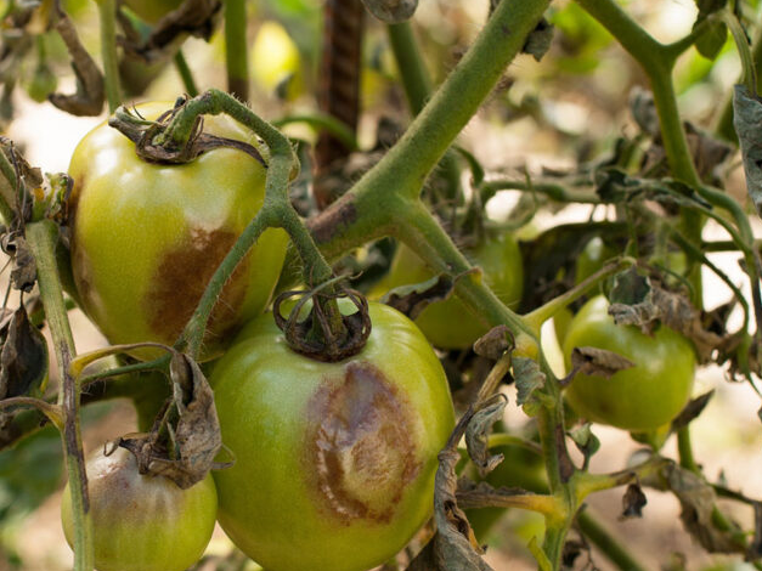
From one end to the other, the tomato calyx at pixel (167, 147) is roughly 0.04 m.
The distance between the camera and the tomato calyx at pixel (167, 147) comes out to 0.39 m.
